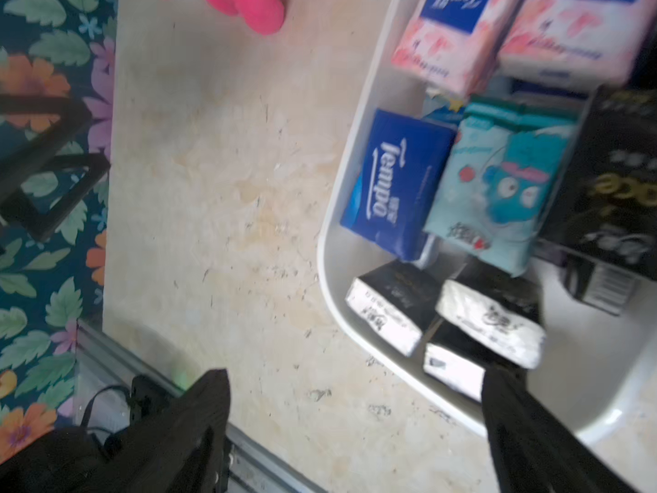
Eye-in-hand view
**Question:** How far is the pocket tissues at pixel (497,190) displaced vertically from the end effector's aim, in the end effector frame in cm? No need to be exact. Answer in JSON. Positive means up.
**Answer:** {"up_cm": 3}

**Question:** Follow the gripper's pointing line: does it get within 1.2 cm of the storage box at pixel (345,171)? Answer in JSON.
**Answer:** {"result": false}

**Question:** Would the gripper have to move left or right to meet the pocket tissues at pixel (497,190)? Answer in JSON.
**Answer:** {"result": "right"}

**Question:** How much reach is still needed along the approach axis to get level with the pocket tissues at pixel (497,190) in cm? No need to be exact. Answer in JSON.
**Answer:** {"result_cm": 7}

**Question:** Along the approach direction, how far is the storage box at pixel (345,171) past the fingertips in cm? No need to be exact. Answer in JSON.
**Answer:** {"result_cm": 11}

